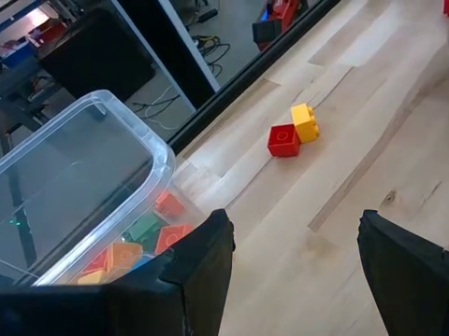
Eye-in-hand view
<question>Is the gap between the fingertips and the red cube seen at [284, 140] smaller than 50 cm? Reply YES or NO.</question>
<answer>YES</answer>
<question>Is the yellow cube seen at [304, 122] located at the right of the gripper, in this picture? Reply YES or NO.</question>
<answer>YES</answer>
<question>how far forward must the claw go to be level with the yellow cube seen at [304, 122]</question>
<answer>roughly 23.8 cm</answer>
